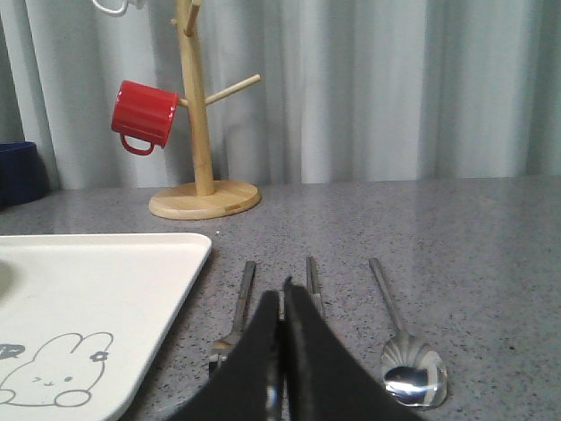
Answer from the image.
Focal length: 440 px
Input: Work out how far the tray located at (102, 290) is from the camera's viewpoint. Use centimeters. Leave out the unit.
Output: 37.6
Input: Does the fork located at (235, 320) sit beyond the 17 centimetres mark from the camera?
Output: yes
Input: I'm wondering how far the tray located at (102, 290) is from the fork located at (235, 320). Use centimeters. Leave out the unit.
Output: 13.1
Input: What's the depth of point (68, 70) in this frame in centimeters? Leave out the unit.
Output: 64.9
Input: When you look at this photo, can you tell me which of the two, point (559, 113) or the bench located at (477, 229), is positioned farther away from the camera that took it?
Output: point (559, 113)
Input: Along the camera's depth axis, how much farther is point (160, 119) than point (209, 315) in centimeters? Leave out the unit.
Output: 18.4
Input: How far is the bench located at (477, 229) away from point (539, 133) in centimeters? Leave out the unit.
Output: 27.7
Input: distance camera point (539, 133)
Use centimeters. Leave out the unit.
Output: 65.3
